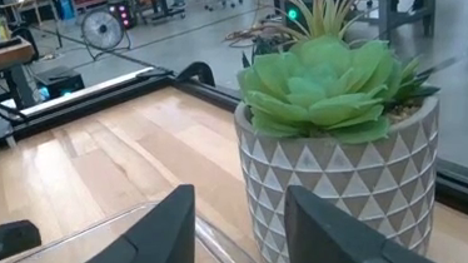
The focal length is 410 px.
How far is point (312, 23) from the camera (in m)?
0.28
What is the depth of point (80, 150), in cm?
61.7
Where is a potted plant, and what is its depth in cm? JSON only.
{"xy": [335, 113], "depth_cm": 21.1}
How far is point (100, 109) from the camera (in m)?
0.78
